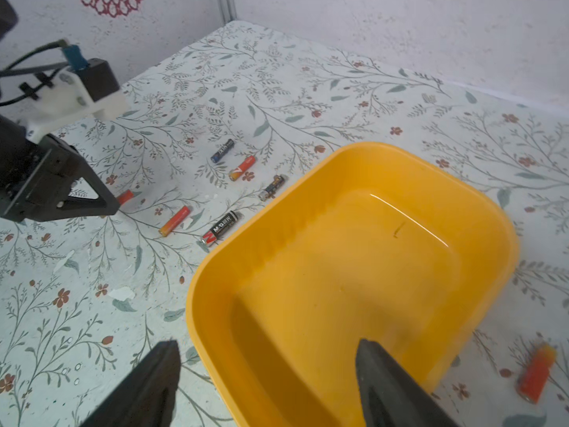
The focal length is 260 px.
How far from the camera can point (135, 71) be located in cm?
59.1

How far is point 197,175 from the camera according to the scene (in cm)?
36.8

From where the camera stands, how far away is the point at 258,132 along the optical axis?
0.41 meters

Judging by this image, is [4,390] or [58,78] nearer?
[58,78]

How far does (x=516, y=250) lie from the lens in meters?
0.21

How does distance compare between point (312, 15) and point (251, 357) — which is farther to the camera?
point (312, 15)

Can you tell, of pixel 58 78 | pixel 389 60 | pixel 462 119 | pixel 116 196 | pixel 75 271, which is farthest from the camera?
pixel 389 60

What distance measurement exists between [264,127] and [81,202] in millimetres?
266

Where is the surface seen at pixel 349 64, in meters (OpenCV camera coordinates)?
(0.118, -0.255, 0.489)

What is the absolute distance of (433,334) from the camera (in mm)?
223

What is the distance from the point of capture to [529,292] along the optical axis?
0.25m

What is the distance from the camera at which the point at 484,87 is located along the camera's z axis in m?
0.44

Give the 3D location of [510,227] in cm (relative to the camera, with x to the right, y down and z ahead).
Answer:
(17.3, 1.0, 21.6)

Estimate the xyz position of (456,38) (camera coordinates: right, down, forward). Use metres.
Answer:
(0.266, -0.255, 0.427)

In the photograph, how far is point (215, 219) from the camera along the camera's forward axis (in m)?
0.33

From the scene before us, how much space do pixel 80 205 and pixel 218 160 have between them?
180 mm

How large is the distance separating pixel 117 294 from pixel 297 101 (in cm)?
37.0

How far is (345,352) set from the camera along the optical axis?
236mm

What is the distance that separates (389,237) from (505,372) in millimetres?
130

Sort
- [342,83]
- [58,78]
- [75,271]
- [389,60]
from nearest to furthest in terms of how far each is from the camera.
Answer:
[58,78], [75,271], [342,83], [389,60]

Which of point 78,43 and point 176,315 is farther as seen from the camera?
point 78,43

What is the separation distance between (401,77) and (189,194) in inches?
15.46

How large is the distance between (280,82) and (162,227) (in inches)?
12.68
